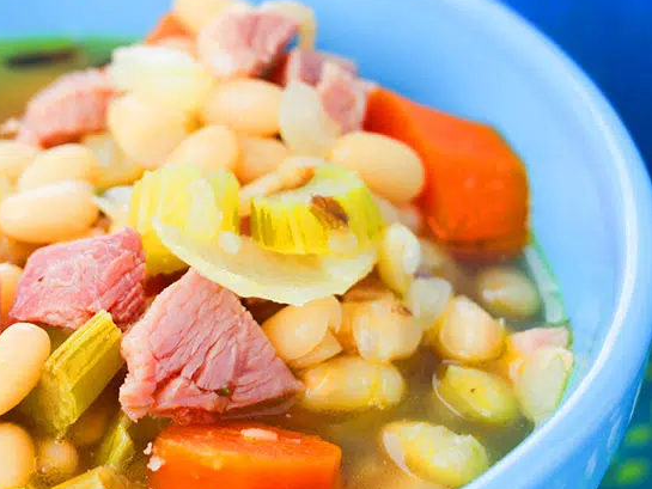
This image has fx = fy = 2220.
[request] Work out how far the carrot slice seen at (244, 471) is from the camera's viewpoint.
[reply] Estimated at 28.7cm.
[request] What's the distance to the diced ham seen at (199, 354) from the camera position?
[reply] About 29.3cm.
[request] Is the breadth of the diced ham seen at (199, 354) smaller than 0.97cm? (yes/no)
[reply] no
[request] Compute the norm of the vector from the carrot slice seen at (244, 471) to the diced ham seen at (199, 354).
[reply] Roughly 1.7cm in a straight line.
